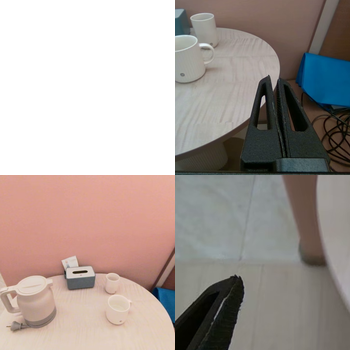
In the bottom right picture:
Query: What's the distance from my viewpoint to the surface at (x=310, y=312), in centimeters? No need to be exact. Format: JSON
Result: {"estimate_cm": 116}
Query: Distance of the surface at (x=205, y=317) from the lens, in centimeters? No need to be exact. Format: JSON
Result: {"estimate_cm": 12}
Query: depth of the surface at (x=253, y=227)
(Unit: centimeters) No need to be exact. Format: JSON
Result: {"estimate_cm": 137}
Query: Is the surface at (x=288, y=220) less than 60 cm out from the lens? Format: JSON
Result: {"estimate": false}
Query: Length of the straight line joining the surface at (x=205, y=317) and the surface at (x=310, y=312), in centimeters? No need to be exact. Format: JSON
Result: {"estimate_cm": 107}
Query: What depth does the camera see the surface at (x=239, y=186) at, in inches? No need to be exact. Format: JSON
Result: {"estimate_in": 58}
